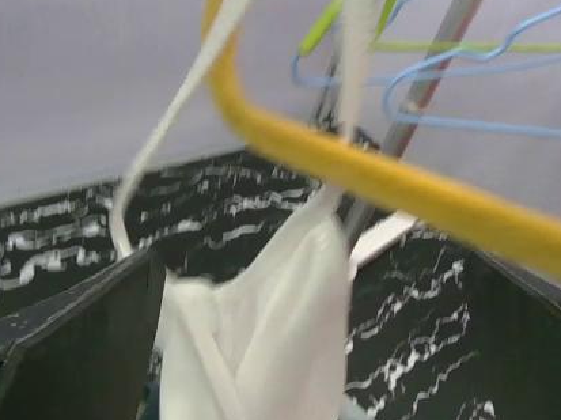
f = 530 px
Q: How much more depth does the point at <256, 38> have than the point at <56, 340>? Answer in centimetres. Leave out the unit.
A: 67.5
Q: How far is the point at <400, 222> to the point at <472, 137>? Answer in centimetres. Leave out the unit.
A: 17.2
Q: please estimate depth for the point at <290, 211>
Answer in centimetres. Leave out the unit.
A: 73.5
